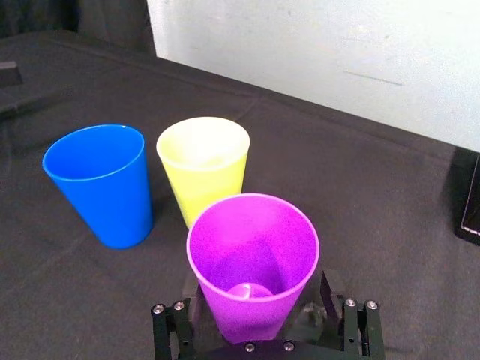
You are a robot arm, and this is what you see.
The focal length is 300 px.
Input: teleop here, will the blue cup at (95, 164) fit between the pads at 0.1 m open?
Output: Yes.
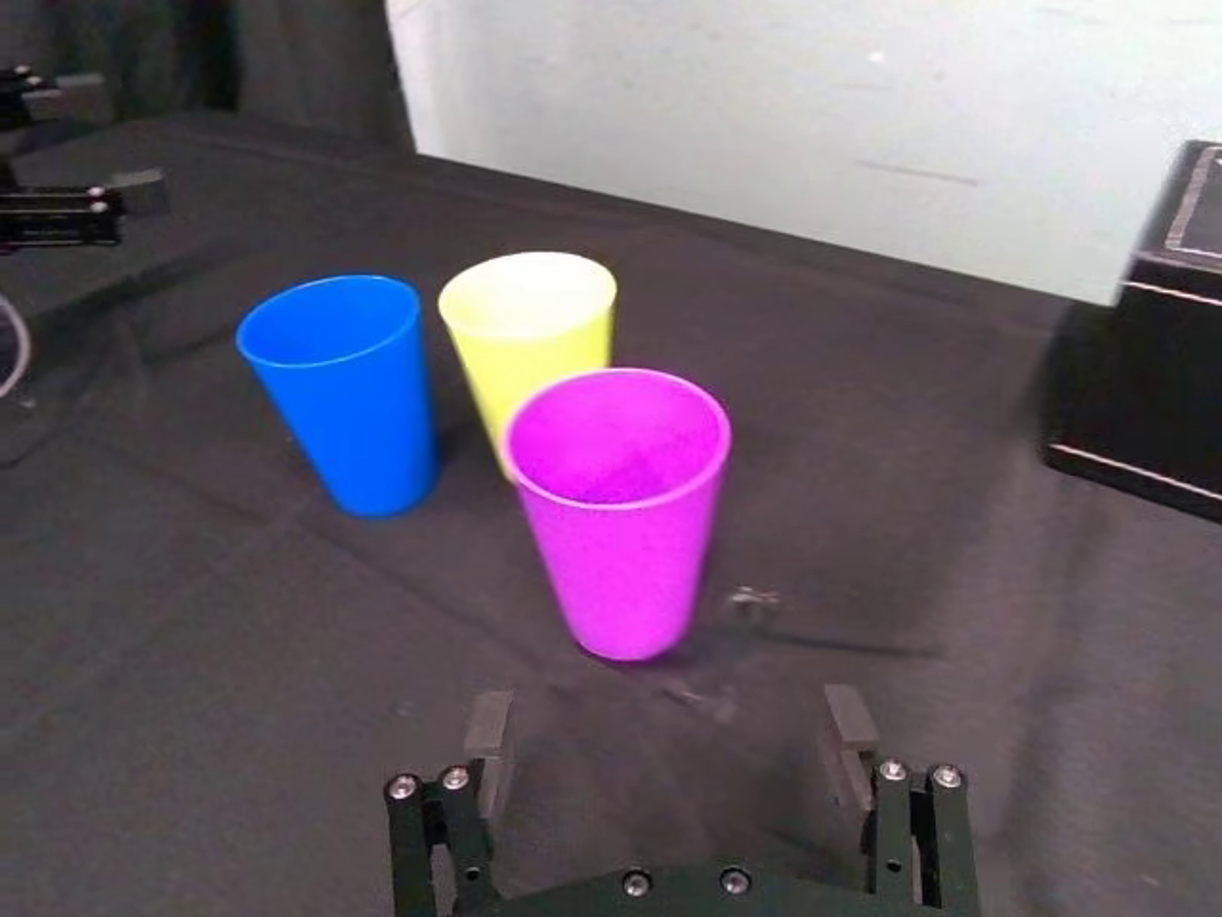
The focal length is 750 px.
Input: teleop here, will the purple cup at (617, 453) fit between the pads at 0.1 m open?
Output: Yes.
